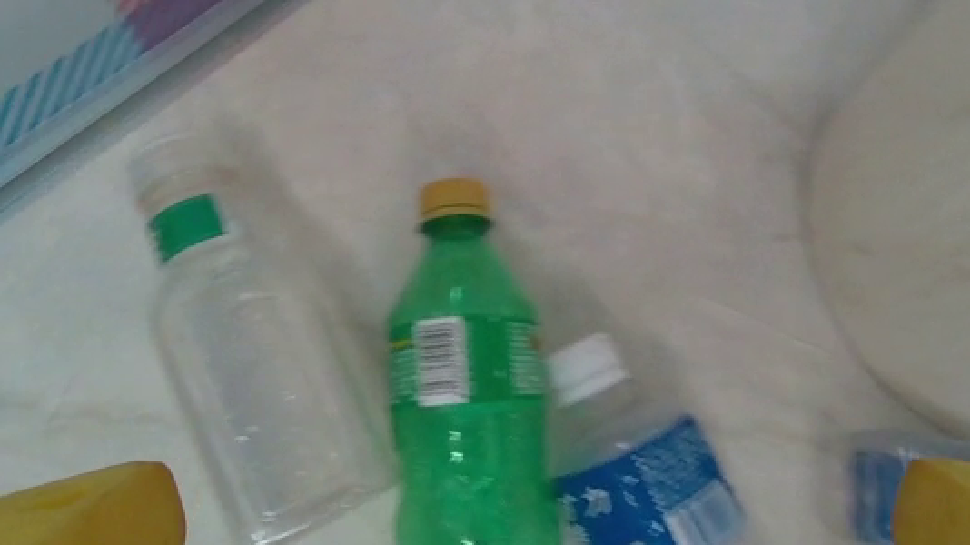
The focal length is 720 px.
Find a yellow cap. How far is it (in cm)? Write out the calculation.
Location: (455, 197)
Endpoints: (421, 199), (487, 197)
Size in pixels = sqrt((487 - 421)**2 + (199 - 197)**2) = 66 px
True size ~ 2.7 cm
Depth = focal length * true size / size in pixels = 720 * 2.7 / 66 = 29.5 cm
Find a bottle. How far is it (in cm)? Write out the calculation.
Location: (478, 527)
Endpoints: (390, 395), (546, 388)
Size in pixels = sqrt((546 - 390)**2 + (395 - 388)**2) = 156 px
True size ~ 5.8 cm
Depth = focal length * true size / size in pixels = 720 * 5.8 / 156 = 26.8 cm
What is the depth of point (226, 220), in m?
0.269
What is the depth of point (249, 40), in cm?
34.8
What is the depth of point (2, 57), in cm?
31.6
